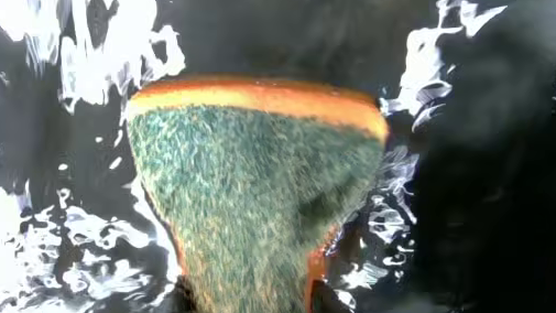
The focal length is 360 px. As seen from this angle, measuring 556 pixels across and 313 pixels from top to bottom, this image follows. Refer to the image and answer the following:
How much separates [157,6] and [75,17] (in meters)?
0.021

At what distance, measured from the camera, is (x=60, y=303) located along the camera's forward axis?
0.340 ft

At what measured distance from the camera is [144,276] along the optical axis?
10.4cm

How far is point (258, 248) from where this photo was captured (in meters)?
0.085

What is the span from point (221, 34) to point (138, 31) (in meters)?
0.020

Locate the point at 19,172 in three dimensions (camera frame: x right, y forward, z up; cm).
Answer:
(-7.2, 9.4, -0.4)

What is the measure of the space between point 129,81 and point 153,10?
18 millimetres

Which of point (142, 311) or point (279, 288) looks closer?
point (279, 288)

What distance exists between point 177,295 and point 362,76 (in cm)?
7.0

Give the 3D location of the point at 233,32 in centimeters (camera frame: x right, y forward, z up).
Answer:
(-1.1, 8.8, 3.0)

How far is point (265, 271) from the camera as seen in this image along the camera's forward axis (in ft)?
0.280

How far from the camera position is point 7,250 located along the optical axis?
0.323 ft

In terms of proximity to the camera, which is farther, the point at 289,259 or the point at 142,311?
the point at 142,311

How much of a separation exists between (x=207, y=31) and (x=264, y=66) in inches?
0.64

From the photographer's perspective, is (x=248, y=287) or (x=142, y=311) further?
(x=142, y=311)

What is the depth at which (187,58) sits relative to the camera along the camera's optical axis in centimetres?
8.9

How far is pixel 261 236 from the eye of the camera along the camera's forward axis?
0.278ft

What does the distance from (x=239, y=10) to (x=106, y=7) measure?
0.032 meters

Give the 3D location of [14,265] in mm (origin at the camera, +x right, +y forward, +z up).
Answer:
(-79, 100, -32)

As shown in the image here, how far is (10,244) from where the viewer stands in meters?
0.098

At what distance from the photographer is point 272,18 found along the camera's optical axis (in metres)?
0.087
